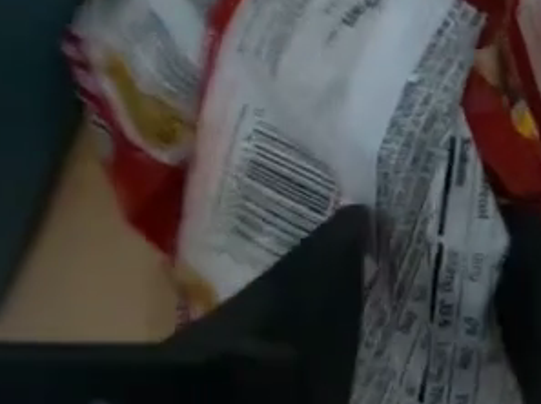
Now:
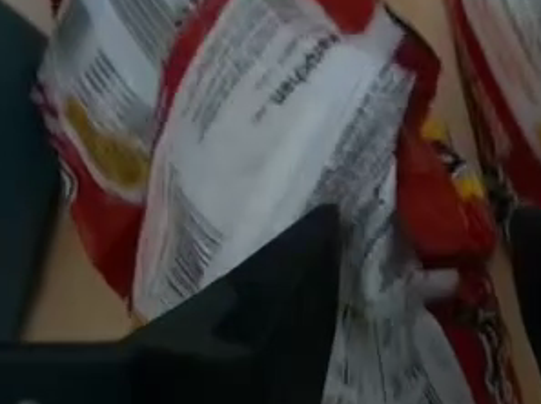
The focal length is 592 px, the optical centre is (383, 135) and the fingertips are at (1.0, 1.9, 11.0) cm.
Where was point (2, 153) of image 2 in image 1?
[26, 105]
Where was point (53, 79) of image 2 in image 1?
[92, 32]
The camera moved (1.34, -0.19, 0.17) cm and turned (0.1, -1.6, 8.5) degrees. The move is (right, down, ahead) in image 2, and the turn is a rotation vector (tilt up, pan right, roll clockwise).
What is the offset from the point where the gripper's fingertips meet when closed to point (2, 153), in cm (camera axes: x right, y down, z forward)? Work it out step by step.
Same point in image 1: (26, 105)
Lens distortion: small
With the camera's turn undone = (26, 105) rotated by (-0.1, 1.6, -8.5) degrees = (48, 158)
Parallax in x = 48 − 2 = 46 px
Pixels from centre = 48 − 383 = -335 px
Depth = (focal length × move right − pixels from centre × move ahead) ÷ parallax = (592 × 1.34 − (-335) × 0.17) ÷ 46 = (793.28 − (-56.95)) ÷ 46 = 850.23 ÷ 46 = 18.5 cm
Right of the camera = (x − centre x) × depth ÷ focal length = (2 − 383) × 18.5 ÷ 592 = -11.9 cm
Down from the camera = (y − centre y) × depth ÷ focal length = (153 − 135) × 18.5 ÷ 592 = 0.6 cm
From the fingertips = (right, down, depth) − fingertips = (-11.9, 0.6, 18.5) − (1.0, 1.9, 11.0) = (-12.9, -1.3, 7.5) cm
Between the fingers? no
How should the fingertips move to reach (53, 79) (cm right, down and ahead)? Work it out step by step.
Same point in image 1: (92, 32)
Lens distortion: small
With the camera's turn undone = (92, 32) rotated by (-0.1, 1.6, -8.5) degrees = (101, 77)
Parallax in x = 101 − 53 = 48 px
Pixels from centre = 101 − 383 = -282 px
Depth = (focal length × move right − pixels from centre × move ahead) ÷ parallax = (592 × 1.34 − (-282) × 0.17) ÷ 48 = (793.28 − (-47.94)) ÷ 48 = 841.22 ÷ 48 = 17.5 cm
Right of the camera ≈ -9.9 cm
Down from the camera ≈ -1.7 cm
From the fingertips = (right, down, depth) − fingertips = (-9.9, -1.7, 17.5) − (1.0, 1.9, 11.0) = (-10.9, -3.6, 6.5) cm
Between the fingers? no
